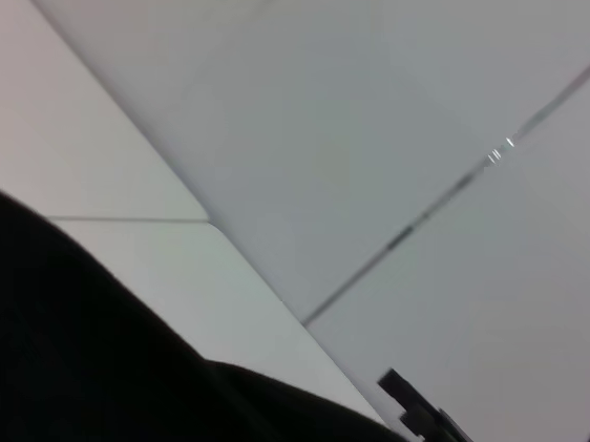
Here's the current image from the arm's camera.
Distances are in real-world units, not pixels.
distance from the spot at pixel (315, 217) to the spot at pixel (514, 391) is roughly thirty-three centimetres
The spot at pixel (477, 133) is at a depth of eighty-two centimetres.
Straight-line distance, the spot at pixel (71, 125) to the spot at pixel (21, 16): twenty-eight centimetres.
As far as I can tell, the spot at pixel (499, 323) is eighty-one centimetres from the camera.
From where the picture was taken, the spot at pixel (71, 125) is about seventy-eight centimetres away.
